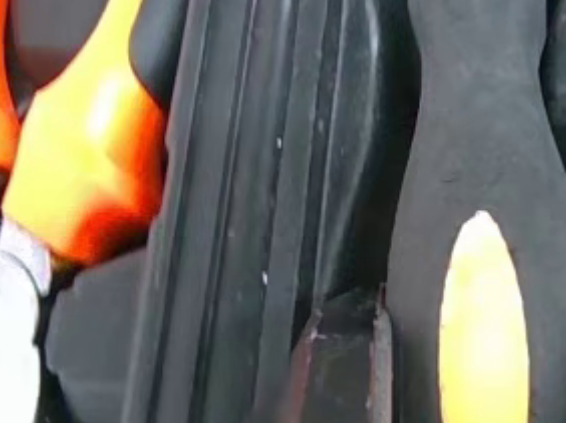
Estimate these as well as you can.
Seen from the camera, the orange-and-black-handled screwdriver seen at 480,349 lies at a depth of 7.4 cm.
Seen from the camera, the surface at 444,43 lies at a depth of 9.1 cm.
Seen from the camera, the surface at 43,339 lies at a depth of 11.2 cm.
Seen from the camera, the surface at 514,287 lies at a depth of 7.6 cm.
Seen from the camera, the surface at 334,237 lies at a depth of 10.1 cm.
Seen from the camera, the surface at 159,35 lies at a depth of 12.0 cm.
